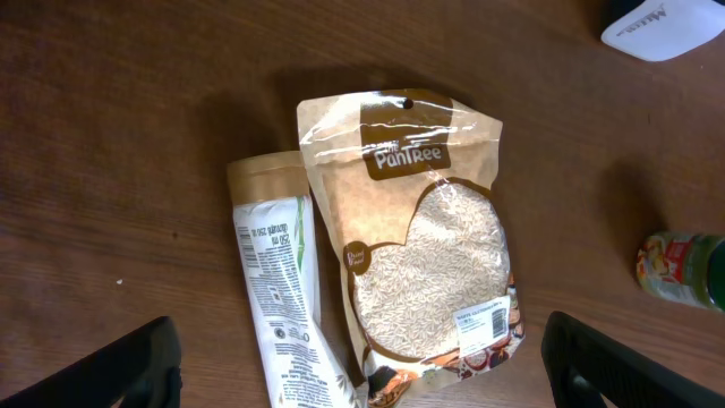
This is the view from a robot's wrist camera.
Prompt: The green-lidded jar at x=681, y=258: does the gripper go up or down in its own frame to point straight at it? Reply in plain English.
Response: Go down.

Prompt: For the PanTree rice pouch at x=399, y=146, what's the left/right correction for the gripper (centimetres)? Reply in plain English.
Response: Just about 2.7cm to the right.

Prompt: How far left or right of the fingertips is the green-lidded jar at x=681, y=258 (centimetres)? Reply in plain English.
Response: Probably 28.5cm to the right.

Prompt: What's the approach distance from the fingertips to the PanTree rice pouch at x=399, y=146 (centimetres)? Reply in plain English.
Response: Something like 19.3cm.

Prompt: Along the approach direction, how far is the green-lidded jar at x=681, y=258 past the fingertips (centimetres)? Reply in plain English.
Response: Close to 20.1cm.

